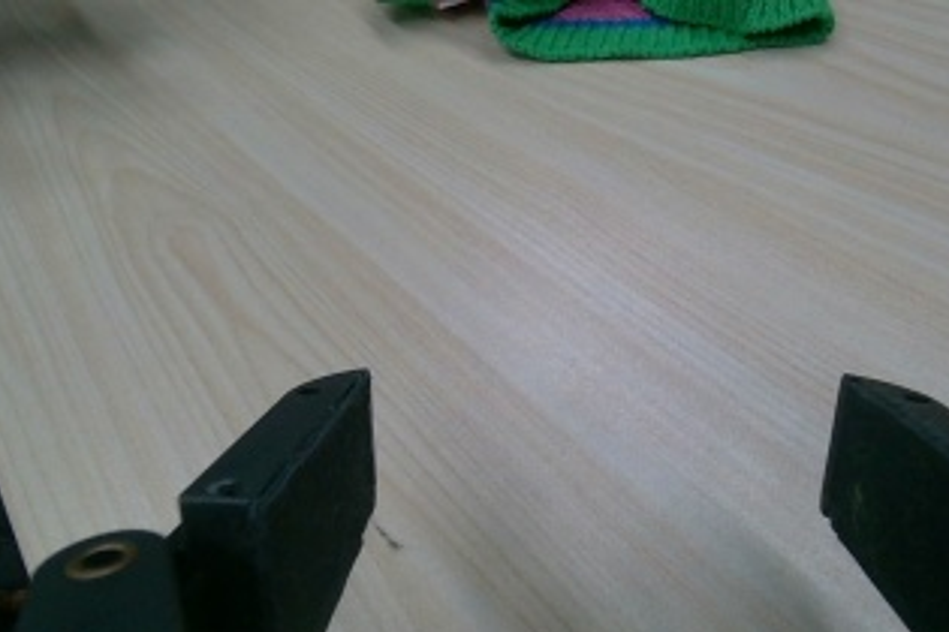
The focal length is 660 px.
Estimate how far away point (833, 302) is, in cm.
14.9
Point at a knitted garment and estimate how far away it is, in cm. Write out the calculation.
Position in the image: (697, 37)
Edges: (495, 30), (829, 30)
Apparent span = 829 − 495 = 334 px
Actual span ≈ 11.2 cm
Depth = focal length × actual span / apparent span = 660 × 11.2 / 334 = 22.1 cm
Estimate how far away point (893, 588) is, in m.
0.08
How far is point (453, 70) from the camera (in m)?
0.23
